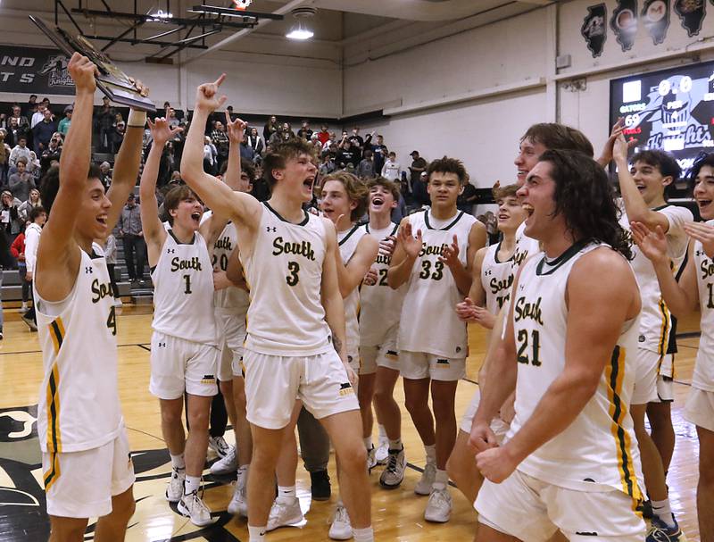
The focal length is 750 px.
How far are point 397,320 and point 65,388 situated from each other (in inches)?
117

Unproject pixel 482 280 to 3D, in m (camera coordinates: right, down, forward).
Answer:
(0.85, 0.07, 5.09)

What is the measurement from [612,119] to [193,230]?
15080 millimetres

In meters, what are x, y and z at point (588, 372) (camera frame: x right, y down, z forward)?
(0.77, 0.34, 2.50)

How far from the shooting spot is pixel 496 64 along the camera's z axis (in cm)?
2198

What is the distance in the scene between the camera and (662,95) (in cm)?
1686

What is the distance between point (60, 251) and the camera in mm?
3080

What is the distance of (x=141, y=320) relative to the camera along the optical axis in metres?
14.5

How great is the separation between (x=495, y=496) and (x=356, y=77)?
2691cm

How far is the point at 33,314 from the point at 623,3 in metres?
14.6

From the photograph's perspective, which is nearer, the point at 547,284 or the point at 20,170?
the point at 547,284

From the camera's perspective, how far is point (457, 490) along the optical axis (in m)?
5.54

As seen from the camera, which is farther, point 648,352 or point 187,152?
point 648,352

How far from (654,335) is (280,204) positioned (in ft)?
8.15

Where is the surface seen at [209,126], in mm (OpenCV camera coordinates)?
(-4671, -4572, 23781)

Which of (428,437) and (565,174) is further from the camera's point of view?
(428,437)

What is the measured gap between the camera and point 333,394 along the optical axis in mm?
4043

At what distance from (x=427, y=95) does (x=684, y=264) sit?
796 inches

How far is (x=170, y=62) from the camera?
26.2 metres

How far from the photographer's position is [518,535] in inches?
109

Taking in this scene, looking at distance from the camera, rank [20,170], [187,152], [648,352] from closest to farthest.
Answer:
[187,152]
[648,352]
[20,170]

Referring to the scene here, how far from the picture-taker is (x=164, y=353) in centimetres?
511

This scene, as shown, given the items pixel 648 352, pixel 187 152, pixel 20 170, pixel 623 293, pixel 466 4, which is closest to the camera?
pixel 623 293
